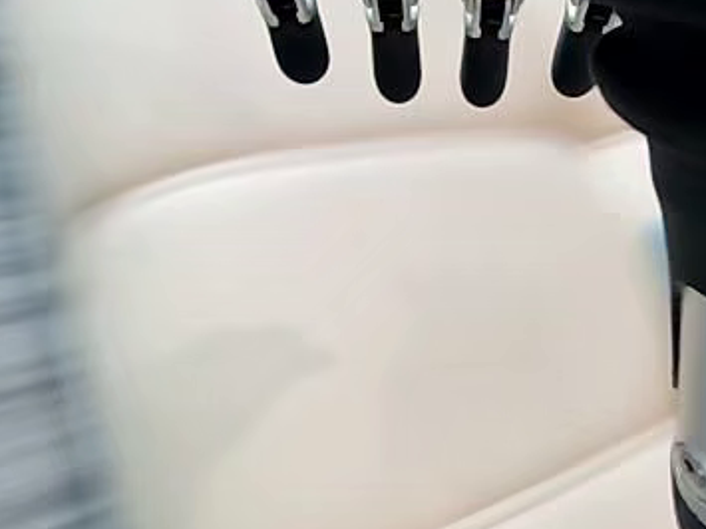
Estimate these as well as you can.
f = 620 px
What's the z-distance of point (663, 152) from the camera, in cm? 5.7 cm.
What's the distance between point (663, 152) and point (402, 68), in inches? Roughly 5.2 in in a straight line.
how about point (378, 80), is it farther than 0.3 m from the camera no
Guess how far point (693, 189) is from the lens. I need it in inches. It's 2.2 in away.
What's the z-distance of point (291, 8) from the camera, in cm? Depth: 15.2 cm.
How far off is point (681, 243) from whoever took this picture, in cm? Looks like 6.2 cm.
